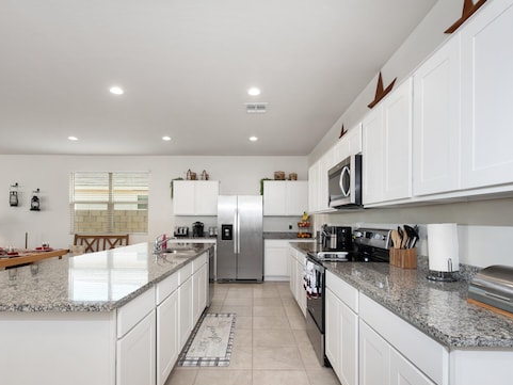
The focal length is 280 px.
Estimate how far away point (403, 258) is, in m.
1.92
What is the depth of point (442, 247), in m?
1.51
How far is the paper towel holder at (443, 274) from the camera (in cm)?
153.2
